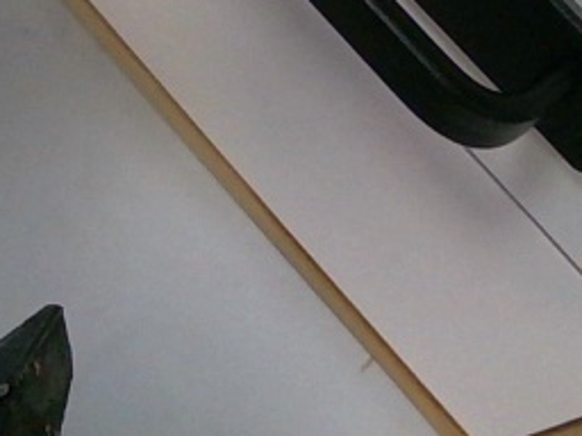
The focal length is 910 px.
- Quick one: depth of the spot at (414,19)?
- Approx. 19.0 centimetres.
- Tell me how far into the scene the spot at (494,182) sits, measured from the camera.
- Approx. 22.8 centimetres.
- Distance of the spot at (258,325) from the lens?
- Approx. 32.0 centimetres.
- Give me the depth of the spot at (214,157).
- Approx. 32.8 centimetres.
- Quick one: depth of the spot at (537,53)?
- Approx. 18.2 centimetres.
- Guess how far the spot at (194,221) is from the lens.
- Approx. 32.8 centimetres.
